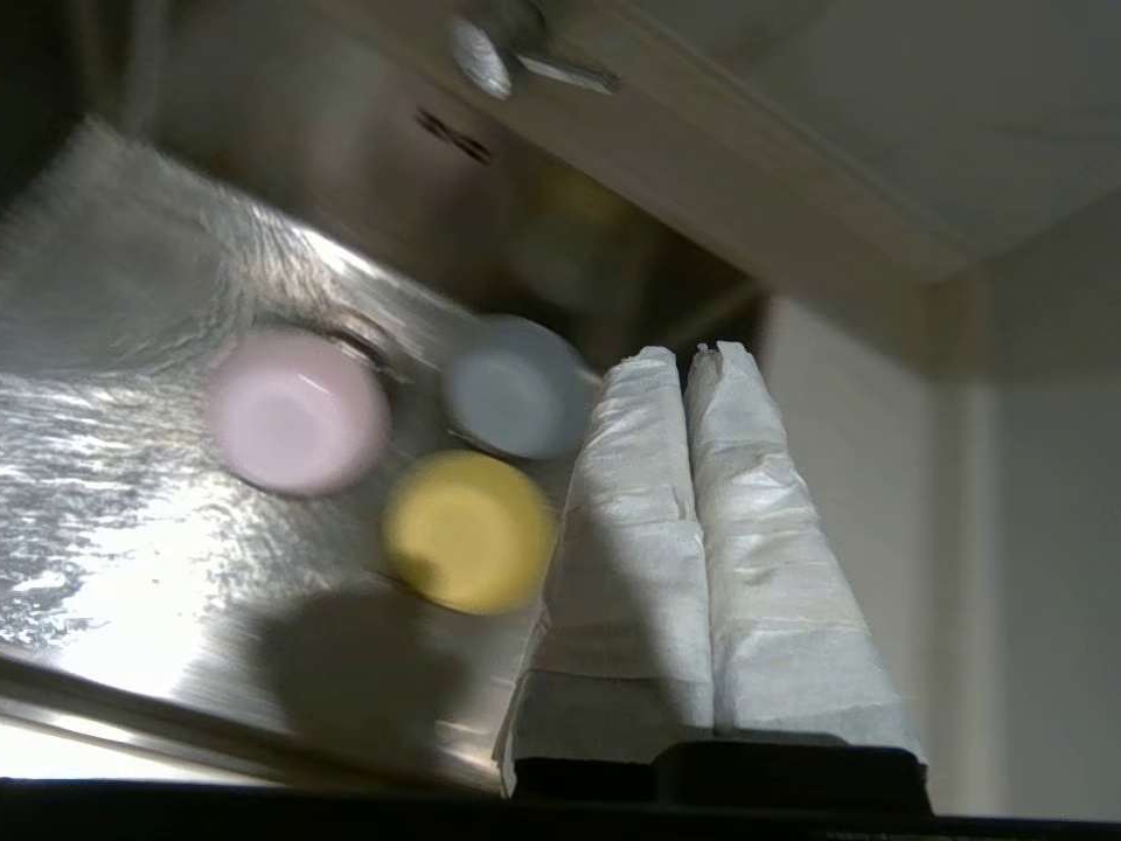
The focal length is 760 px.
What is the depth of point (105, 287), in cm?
56.8
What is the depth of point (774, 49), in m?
0.54
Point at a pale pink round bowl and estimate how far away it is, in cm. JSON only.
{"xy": [299, 407], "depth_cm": 59.3}
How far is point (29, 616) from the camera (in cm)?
47.4
